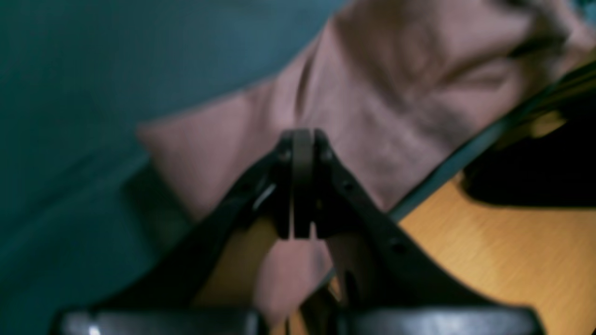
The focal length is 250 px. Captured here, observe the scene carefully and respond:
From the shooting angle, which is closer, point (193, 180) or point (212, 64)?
point (193, 180)

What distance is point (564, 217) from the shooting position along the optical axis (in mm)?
1064

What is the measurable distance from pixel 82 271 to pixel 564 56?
443 mm

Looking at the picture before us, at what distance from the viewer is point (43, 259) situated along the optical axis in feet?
0.58

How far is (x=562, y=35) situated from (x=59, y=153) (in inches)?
17.27

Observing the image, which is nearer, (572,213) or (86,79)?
(86,79)

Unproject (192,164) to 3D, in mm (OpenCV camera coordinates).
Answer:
(-71, -3, 161)

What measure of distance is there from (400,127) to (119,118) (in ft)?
0.72

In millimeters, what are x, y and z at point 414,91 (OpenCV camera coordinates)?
(91, -64, 206)

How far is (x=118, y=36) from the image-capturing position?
20.0 cm

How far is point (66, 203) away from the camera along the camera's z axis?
0.18 meters

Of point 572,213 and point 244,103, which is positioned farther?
point 572,213

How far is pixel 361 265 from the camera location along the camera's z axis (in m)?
0.07

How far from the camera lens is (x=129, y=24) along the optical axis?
20.2cm

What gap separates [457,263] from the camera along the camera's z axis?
986 mm

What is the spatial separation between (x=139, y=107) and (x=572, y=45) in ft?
1.27

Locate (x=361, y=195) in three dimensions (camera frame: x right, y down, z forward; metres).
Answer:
(0.018, 0.008, 0.079)

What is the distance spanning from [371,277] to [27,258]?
0.798 ft

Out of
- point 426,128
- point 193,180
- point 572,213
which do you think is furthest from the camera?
point 572,213

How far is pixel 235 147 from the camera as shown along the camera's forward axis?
0.543ft

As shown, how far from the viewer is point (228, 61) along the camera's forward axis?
21.0 centimetres

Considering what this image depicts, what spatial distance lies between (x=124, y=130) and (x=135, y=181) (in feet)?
0.13

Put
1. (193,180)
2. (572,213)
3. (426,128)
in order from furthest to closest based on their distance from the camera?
1. (572,213)
2. (426,128)
3. (193,180)
